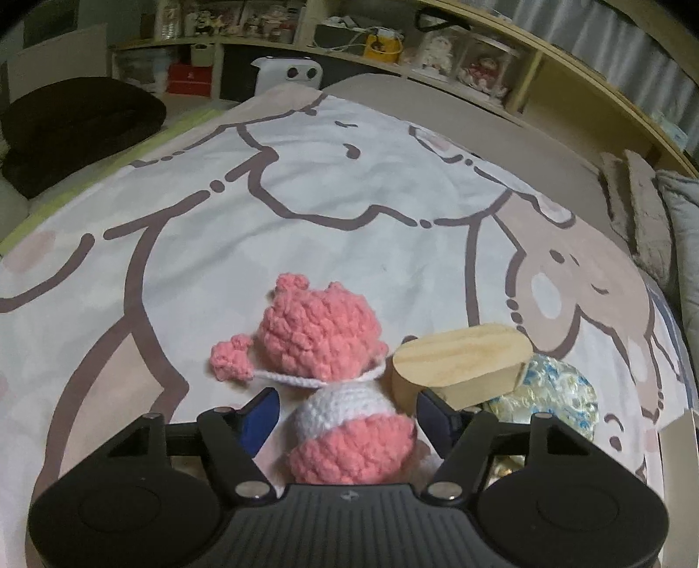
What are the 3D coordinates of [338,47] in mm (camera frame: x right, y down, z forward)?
(-34, -872, 779)

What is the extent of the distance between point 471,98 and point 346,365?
0.99 meters

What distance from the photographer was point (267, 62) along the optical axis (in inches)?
26.36

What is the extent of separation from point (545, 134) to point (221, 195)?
1.00 m

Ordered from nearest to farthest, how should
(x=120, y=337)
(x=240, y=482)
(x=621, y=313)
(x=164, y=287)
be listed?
1. (x=240, y=482)
2. (x=120, y=337)
3. (x=164, y=287)
4. (x=621, y=313)

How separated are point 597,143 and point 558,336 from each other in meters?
1.16

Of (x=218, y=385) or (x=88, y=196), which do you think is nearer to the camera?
(x=218, y=385)

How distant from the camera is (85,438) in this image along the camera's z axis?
10.5 cm

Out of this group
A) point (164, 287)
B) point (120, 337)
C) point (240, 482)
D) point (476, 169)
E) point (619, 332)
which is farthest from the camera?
point (476, 169)

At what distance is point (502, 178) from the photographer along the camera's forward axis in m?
0.42

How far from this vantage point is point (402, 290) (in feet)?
0.76

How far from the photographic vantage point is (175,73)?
0.92 metres

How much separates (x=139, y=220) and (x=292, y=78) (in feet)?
2.71

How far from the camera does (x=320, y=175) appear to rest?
0.945ft

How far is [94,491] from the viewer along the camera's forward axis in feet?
0.15

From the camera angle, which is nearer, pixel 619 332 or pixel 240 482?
pixel 240 482

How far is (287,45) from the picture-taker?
0.76 meters

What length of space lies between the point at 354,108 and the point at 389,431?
1.541ft

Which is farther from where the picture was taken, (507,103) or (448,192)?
(507,103)

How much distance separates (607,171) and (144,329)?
44.66 inches

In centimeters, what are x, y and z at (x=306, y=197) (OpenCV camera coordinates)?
(-3.6, -10.3, 26.2)

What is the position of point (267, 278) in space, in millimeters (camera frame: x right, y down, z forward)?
(-52, -25, 200)

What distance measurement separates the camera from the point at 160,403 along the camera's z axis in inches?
5.17
